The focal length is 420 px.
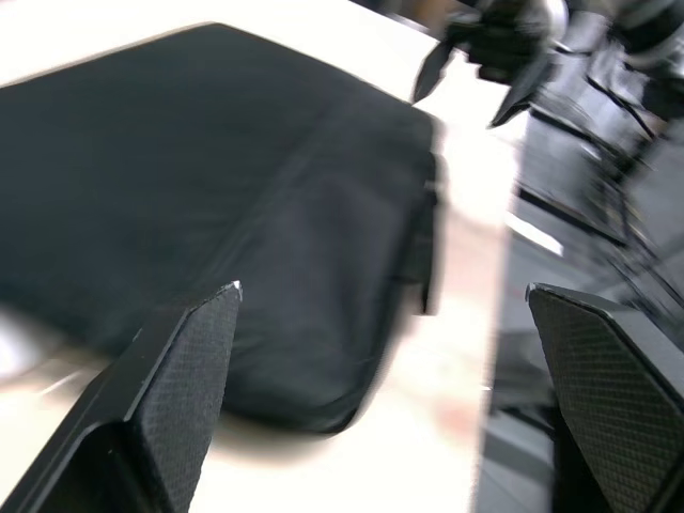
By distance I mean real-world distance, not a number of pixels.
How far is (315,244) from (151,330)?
6.59 inches

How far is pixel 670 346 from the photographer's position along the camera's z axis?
6.7cm

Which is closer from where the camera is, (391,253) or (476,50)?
(391,253)

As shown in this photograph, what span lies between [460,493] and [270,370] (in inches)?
4.42

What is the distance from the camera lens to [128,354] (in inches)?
2.62

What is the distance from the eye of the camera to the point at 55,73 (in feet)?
0.96

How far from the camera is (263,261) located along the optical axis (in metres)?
0.22

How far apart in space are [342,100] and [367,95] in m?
0.03

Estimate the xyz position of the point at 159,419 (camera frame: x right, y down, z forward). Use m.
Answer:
(-0.027, 0.024, 0.061)

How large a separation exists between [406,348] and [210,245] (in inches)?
5.07

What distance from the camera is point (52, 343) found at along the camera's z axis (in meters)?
0.21

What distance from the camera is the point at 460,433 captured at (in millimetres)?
223

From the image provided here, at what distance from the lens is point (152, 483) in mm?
61

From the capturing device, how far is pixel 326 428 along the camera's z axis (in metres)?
0.17

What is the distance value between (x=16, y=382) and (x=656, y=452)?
0.24 m

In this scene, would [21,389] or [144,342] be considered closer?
[144,342]

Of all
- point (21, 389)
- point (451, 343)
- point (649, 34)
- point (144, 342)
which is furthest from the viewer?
point (649, 34)

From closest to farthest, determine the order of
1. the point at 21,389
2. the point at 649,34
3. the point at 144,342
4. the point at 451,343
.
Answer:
1. the point at 144,342
2. the point at 21,389
3. the point at 451,343
4. the point at 649,34

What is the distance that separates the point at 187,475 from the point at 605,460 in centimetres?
7.1

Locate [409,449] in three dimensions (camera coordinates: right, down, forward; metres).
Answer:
(0.035, 0.098, 0.211)

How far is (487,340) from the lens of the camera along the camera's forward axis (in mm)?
271

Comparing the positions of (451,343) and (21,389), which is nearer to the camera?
(21,389)

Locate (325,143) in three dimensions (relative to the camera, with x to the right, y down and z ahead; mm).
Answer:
(-12, -82, 309)
